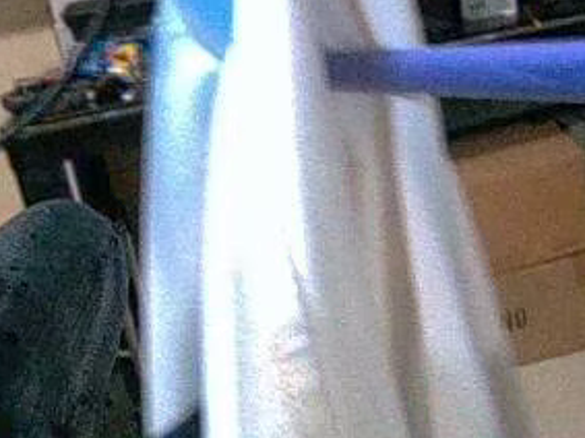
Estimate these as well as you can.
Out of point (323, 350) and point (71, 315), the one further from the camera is point (323, 350).
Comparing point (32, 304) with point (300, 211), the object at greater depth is point (300, 211).
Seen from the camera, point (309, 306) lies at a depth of 5 in.
